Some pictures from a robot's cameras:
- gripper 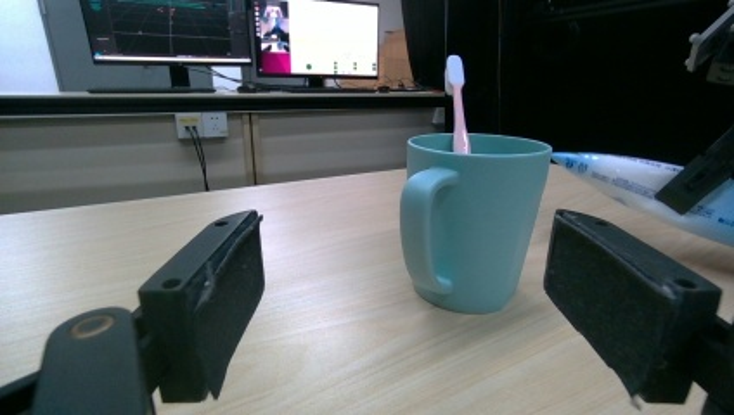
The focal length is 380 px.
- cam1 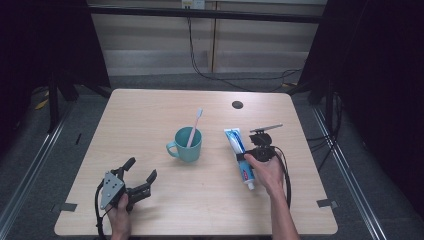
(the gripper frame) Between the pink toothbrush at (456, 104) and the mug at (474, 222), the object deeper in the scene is the pink toothbrush.
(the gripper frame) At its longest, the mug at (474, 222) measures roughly 4.9 in.
